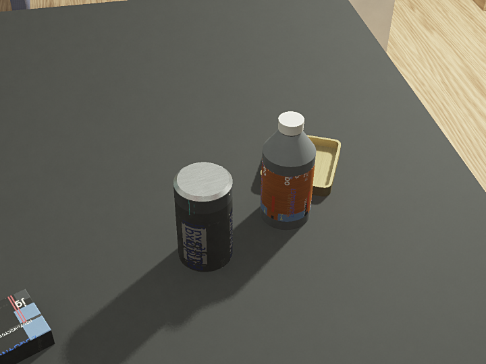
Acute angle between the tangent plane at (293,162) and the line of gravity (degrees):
33°
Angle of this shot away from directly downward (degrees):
49°
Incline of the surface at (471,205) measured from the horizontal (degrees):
0°
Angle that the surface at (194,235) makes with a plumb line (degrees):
0°
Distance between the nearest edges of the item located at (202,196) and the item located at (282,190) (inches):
2.3 inches
